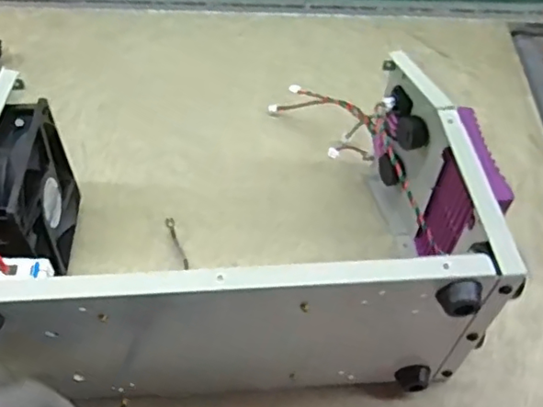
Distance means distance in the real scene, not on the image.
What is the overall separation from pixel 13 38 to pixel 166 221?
1.239 feet

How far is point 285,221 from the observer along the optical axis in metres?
0.54

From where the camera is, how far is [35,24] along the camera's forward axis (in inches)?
29.68

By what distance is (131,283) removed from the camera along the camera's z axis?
31.7 cm

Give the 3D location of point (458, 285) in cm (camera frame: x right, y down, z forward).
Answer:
(10.6, 4.7, 32.5)

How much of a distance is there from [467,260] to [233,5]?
0.58 meters

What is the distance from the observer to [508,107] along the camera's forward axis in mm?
651

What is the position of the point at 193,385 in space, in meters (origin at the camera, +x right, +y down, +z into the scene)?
(-0.061, 0.142, 0.425)

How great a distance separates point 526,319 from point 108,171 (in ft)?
1.36

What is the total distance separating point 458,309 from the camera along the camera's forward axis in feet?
1.06

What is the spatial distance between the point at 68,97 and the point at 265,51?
24.6cm

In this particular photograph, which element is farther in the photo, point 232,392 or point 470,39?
point 470,39

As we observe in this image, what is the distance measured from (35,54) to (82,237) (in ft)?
1.04

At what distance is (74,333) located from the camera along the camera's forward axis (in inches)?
16.58

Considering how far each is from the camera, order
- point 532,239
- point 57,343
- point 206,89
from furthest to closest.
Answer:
1. point 206,89
2. point 532,239
3. point 57,343

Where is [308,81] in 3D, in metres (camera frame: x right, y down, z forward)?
(0.042, -0.143, 0.677)

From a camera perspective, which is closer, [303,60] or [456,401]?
[456,401]

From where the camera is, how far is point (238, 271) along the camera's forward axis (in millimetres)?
321

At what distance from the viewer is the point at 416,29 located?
0.75 meters

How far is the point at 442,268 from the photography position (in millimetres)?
325

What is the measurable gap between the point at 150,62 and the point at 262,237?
0.30 metres

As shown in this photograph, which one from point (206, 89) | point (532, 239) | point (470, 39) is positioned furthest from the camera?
point (470, 39)

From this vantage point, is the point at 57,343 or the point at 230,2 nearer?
the point at 57,343
